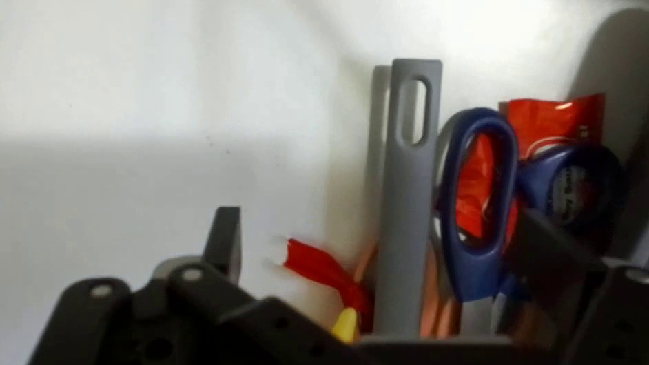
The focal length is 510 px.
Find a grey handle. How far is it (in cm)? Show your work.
Pixel: (411, 164)
Edges: (382, 196), (433, 200)
Size in the image = √((433 - 382)² + (200 - 196)²) = 51 px
True size ≈ 2.1 cm
Distance from the camera = focal length · true size / size in the image = 510 · 2.1 / 51 = 21.0 cm
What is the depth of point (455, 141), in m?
0.21
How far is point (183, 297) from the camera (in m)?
0.11
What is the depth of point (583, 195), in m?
0.21
